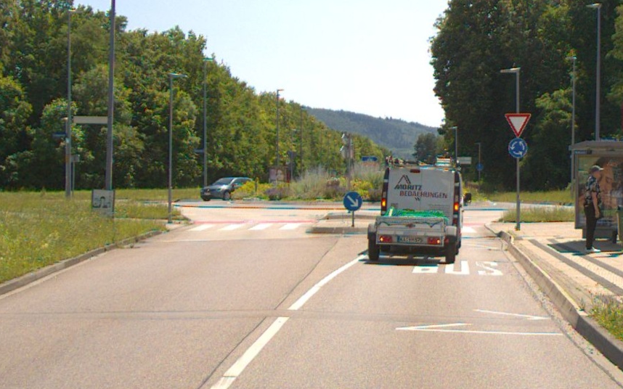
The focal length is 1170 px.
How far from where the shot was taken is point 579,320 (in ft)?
42.6

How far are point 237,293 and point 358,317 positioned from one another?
355 cm

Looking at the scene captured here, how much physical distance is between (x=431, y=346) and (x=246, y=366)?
2.25 m

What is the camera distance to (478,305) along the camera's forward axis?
15951 millimetres

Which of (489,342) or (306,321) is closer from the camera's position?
(489,342)

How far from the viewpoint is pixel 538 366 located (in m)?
10.2

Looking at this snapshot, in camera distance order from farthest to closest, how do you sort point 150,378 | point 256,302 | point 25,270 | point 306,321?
point 25,270, point 256,302, point 306,321, point 150,378

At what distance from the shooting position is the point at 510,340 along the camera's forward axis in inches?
470

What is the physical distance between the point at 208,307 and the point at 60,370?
531 centimetres

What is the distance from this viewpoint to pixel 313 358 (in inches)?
412

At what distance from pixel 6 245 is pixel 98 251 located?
632 centimetres

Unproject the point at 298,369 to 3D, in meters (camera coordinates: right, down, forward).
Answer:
(-0.10, 1.40, 9.92)

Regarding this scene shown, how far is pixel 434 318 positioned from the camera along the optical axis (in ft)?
45.9

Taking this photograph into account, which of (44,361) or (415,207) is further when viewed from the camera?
(415,207)

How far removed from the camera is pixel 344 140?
46284 mm

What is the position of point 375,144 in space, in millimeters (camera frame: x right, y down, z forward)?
(4404, -3280, 79801)

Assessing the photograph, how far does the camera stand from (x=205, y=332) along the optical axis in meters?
12.4

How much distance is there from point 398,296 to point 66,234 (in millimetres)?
13525

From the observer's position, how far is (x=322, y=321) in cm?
1347

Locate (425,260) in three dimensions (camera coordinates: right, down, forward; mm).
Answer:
(2494, 1385, 25525)

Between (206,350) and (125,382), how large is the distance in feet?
6.05

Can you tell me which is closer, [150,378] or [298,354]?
[150,378]

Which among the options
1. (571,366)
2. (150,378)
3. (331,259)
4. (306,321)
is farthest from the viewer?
(331,259)
